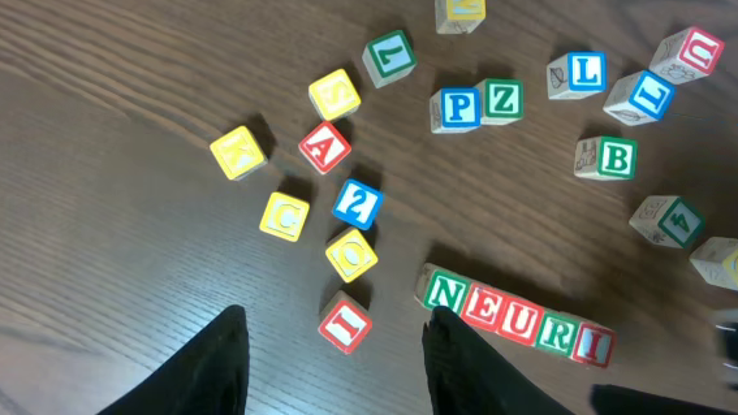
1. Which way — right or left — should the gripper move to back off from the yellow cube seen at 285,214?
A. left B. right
B.
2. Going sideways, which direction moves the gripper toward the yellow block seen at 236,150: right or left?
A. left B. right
A.
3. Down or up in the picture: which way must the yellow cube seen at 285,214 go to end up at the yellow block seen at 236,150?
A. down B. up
B.
